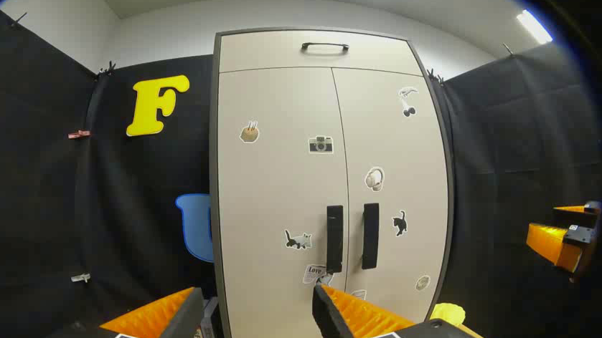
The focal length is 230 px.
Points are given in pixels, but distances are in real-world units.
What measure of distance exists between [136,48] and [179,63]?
0.376 meters

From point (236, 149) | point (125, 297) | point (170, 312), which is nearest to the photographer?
point (170, 312)

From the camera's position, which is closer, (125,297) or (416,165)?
(416,165)

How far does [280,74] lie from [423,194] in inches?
16.60

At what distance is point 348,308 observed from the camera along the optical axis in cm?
10.6

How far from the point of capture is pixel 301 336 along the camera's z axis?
0.393 m

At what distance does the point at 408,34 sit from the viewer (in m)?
1.173

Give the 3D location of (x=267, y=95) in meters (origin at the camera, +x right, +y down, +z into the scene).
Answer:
(-0.064, -0.175, 0.455)

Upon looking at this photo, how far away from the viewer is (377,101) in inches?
18.65

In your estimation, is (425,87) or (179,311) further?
(425,87)

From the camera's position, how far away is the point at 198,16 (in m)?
0.952

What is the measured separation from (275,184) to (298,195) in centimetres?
5.0

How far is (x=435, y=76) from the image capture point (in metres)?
1.023

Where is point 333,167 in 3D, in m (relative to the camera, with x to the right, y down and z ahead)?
(0.063, -0.004, 0.442)

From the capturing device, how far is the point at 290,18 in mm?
1059

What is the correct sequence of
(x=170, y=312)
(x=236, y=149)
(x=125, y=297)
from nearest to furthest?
1. (x=170, y=312)
2. (x=236, y=149)
3. (x=125, y=297)

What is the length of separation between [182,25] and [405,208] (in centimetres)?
140.7

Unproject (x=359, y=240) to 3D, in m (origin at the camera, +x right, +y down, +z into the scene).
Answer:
(0.118, 0.156, 0.420)

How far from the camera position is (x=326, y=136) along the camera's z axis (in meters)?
0.450

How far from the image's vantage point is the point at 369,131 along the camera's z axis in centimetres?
45.8

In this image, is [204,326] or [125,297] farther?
[125,297]

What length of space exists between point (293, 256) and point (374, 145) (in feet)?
0.973

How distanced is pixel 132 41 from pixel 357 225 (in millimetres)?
1478
